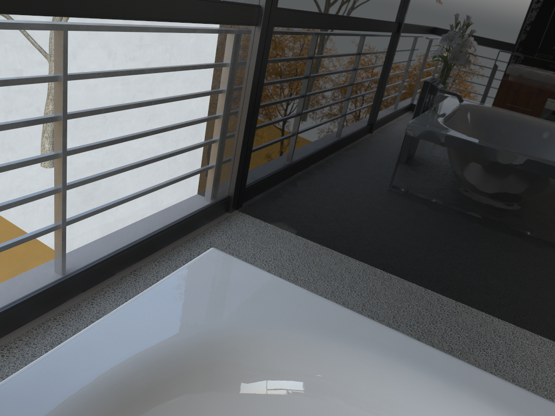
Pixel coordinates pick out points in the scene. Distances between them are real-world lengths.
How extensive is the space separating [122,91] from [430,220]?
215 cm

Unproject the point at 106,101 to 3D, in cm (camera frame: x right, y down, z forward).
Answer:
(-111, -66, 311)

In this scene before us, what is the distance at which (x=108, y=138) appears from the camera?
317 cm

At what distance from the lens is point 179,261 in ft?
7.01

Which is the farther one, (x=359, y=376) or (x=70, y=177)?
(x=70, y=177)

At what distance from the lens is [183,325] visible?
1.01 metres

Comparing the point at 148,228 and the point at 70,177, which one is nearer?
the point at 70,177

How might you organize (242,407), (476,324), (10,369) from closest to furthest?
(242,407), (10,369), (476,324)

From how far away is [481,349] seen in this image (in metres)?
1.97

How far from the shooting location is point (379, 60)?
2.12 meters

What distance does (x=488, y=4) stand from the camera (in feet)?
6.12

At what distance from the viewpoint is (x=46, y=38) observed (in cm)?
268

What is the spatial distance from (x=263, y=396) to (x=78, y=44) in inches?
102

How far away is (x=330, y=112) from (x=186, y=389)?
5.37 feet

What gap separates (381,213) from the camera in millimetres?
2317

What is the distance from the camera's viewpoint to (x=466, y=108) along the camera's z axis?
2.01 metres

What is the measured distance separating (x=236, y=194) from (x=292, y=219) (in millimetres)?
346

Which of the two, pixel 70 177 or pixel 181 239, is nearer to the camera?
pixel 181 239

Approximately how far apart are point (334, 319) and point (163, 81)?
2.75 metres

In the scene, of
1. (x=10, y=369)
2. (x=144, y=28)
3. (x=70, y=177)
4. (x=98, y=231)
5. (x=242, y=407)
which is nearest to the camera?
(x=242, y=407)

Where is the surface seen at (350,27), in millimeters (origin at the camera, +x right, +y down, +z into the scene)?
(323, -780, 2132)

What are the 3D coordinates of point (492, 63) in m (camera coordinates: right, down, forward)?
(0.86, -0.56, 1.92)

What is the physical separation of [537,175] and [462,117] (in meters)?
0.38
